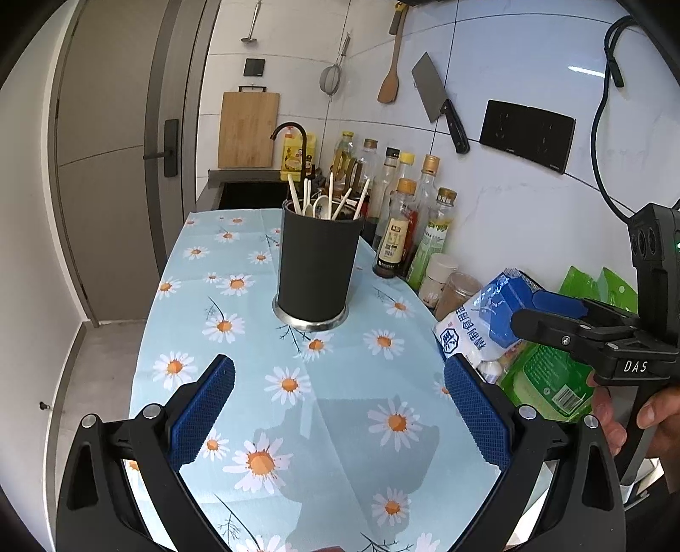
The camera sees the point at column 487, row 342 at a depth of 321 millimetres.
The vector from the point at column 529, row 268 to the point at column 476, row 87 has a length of 348 millimetres.
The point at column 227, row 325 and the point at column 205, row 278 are 133 millimetres apart.
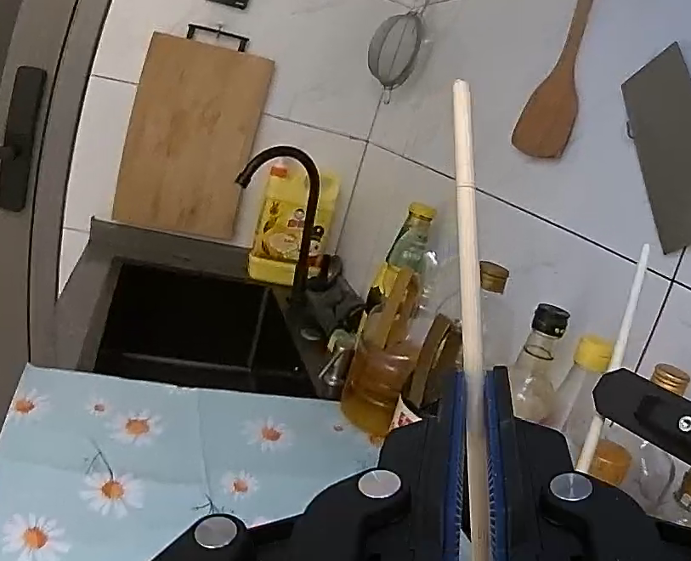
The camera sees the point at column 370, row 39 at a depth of 1002 millimetres.
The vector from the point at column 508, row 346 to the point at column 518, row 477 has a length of 475 millimetres.
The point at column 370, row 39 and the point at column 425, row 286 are 638 millimetres apart.
